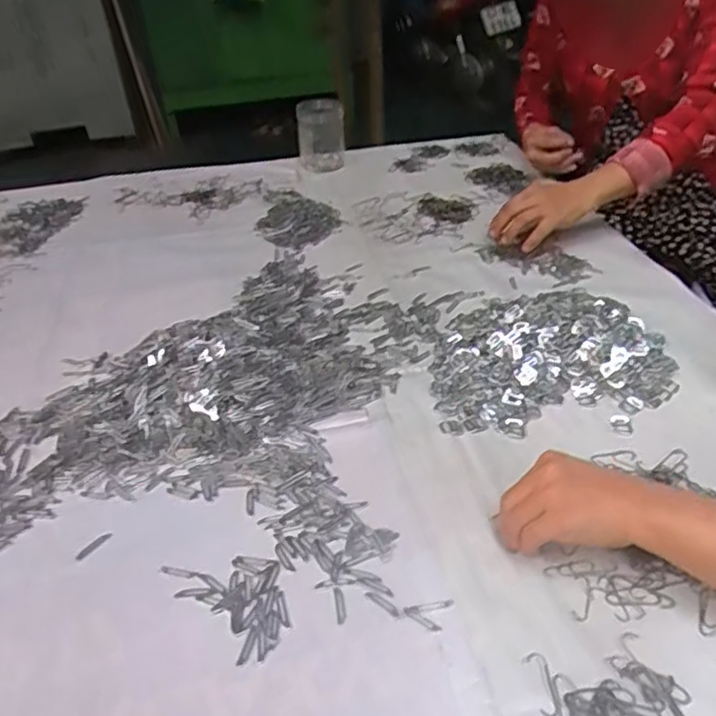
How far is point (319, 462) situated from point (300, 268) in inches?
15.53

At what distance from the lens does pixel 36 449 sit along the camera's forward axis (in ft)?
2.185

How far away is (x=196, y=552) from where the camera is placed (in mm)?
557

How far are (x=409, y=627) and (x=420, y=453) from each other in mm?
185

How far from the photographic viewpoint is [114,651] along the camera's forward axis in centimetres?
49.4

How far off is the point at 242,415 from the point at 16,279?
0.469 m

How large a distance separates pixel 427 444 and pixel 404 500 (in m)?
0.082

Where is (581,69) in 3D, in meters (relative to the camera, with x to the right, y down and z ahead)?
(0.403, -0.520, 1.163)

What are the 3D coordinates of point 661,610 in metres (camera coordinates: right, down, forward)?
(0.236, 0.197, 0.504)

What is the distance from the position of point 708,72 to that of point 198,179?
865 mm

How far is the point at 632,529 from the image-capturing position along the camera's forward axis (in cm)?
47.7

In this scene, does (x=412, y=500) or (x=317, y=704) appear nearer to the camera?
(x=317, y=704)

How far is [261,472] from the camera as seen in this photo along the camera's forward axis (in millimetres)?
631

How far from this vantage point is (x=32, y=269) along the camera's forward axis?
95.4cm

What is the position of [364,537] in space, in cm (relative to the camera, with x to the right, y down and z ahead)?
(0.6, 15.8, 56.6)

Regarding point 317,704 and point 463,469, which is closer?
point 317,704

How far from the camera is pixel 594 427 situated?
26.54 inches

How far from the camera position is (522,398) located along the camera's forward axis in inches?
27.15

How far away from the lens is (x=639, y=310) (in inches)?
32.65

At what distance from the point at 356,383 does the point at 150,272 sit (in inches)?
14.77

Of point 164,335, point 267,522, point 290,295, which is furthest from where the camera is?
point 290,295

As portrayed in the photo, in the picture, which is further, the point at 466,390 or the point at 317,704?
the point at 466,390

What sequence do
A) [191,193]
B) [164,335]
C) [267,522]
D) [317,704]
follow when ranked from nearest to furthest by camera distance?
[317,704] → [267,522] → [164,335] → [191,193]
